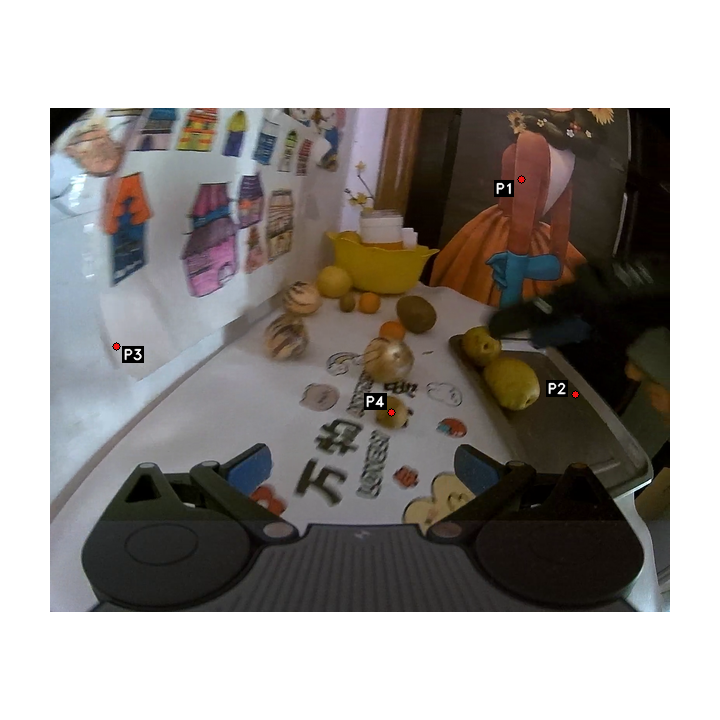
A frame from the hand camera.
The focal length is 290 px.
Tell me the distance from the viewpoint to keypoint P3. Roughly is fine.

About 151 mm.

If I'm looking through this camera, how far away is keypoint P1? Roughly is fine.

About 594 mm.

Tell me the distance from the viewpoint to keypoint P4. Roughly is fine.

About 234 mm.

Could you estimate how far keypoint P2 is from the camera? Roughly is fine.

About 321 mm.

